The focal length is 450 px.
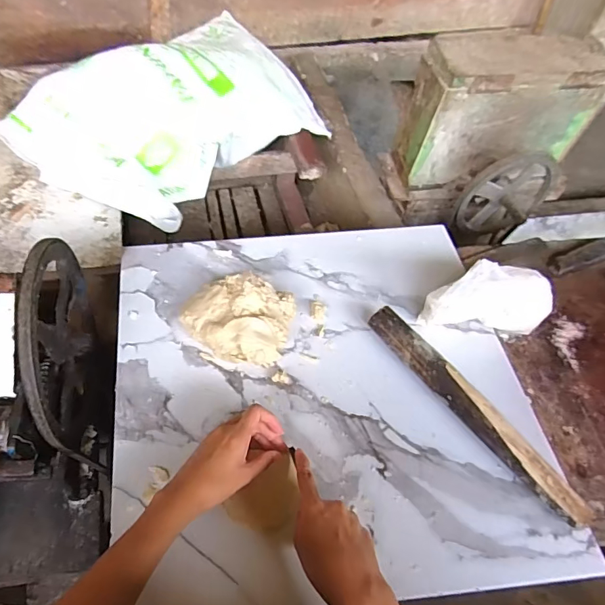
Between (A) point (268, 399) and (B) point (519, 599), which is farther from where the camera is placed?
(B) point (519, 599)

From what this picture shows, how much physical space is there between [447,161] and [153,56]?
26.26 inches

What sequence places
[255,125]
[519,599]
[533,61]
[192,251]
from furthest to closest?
1. [519,599]
2. [255,125]
3. [533,61]
4. [192,251]

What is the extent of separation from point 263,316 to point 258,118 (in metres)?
0.689

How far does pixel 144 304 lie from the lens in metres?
0.592

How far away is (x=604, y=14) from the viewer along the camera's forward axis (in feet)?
5.341

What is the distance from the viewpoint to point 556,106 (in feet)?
3.385

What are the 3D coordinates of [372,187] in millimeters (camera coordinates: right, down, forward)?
(155, -268, 1170)

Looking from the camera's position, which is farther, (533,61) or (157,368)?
(533,61)

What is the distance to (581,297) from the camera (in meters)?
0.715

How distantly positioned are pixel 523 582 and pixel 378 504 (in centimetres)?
15.5

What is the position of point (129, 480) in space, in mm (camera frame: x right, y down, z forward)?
(-189, 194, 445)

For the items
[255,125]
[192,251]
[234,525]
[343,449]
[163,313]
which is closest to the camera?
[234,525]

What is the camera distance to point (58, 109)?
0.963m

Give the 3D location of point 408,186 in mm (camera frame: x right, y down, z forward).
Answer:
(219, -244, 1070)

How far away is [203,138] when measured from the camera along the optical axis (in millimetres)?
994

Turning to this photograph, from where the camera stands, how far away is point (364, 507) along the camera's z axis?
1.531ft

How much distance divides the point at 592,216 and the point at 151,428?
6.309ft

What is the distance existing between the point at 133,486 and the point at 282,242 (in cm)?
40.9

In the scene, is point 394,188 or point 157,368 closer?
point 157,368

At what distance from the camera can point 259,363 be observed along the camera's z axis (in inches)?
21.47

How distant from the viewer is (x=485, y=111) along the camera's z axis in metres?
0.987

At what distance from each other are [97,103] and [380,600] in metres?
1.048
